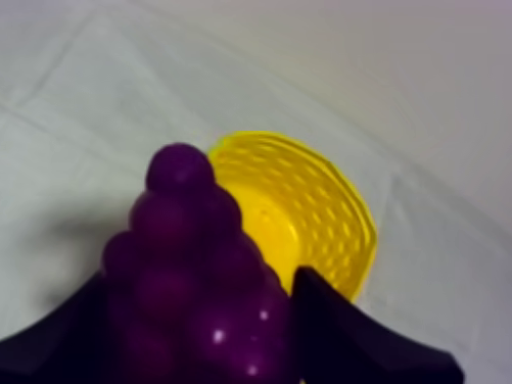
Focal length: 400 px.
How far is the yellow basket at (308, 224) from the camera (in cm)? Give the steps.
Real size: about 18.0 cm
Edge pixels: (246, 132), (358, 293)
Size in the image = sqrt((358 - 246)^2 + (293 - 132)^2) = 196 px
Depth = focal length * real size / size in the image = 400 * 18.0 / 196 = 36.7 cm
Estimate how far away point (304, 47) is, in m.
0.44
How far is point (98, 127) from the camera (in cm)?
40.7
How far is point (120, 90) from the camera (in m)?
0.42
